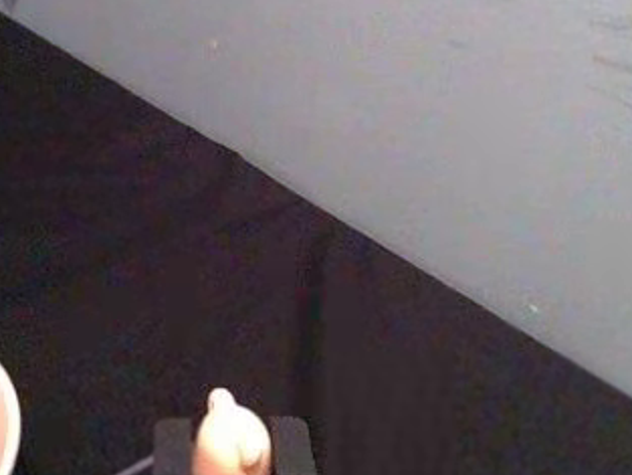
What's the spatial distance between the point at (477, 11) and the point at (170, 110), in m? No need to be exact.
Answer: 0.30 meters
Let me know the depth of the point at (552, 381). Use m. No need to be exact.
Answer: 0.44 meters
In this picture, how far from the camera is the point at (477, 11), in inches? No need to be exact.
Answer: 17 inches
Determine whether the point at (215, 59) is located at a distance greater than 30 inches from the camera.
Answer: no
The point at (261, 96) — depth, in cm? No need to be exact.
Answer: 57 centimeters
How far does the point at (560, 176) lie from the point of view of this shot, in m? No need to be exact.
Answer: 0.43 meters
